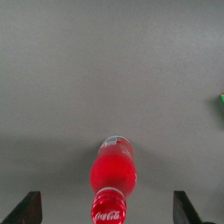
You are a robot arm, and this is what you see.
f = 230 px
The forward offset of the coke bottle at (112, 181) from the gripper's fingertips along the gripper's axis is 60 mm.
